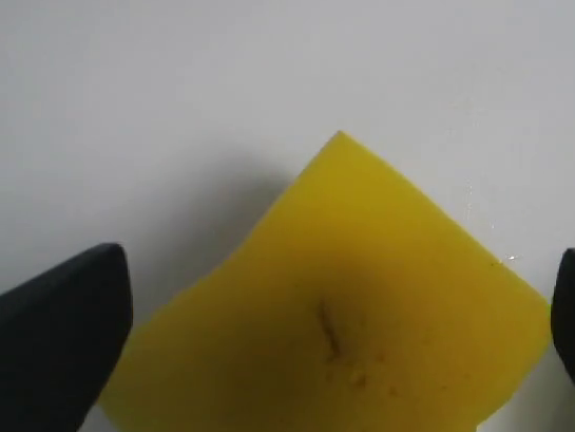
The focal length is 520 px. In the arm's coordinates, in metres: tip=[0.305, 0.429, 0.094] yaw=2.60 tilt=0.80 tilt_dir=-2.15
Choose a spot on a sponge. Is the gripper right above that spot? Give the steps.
Sponge: pixel (347, 281)
Where the gripper would land: (330, 334)
Gap right in the image ≈ 0.005 m
Gap up in the image ≈ 0.016 m
Image right, in the arm's axes = (cos(yaw), sin(yaw)) = (cos(2.60), sin(2.60)) = (-0.857, 0.516)
Image up, in the arm's axes = (-sin(yaw), cos(yaw)) = (-0.516, -0.857)
Move = gap right * image right + gap up * image up = 0.005 * (-0.857, 0.516) + 0.016 * (-0.516, -0.857) = (-0.013, -0.011) m
Goal = tip + move = (0.305, 0.429) + (-0.013, -0.011) = (0.292, 0.418) m
Distance to move = sqrt((-0.013)^2 + (-0.011)^2) = 0.017 m
Lined up (within 0.02 m)? 0.017 < 0.02, so yes
